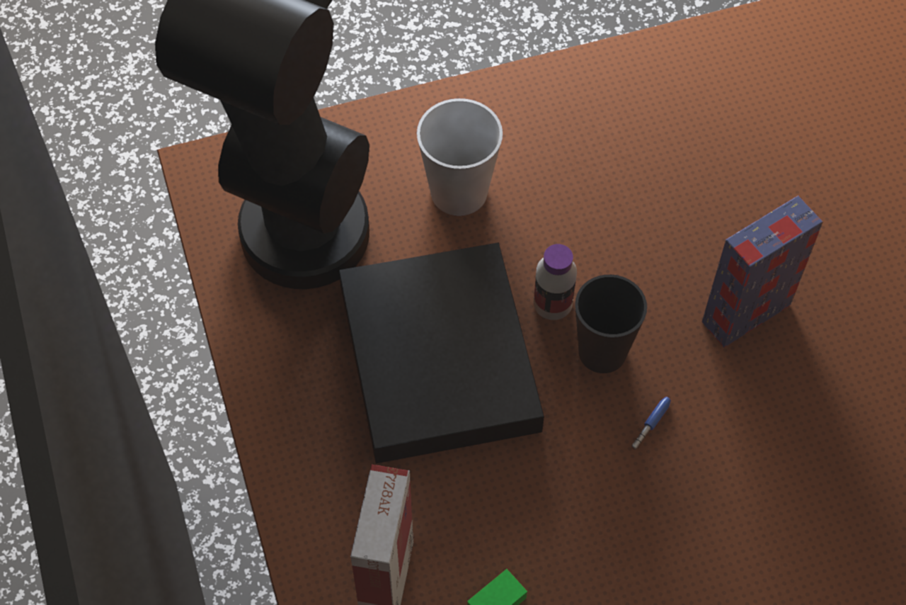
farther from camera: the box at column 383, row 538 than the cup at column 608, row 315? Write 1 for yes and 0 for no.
0
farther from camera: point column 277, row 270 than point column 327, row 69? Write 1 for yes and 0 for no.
0
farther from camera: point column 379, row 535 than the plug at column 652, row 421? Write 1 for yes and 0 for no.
0
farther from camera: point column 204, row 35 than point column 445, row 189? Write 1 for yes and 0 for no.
0
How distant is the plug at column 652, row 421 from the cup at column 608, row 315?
0.12 metres
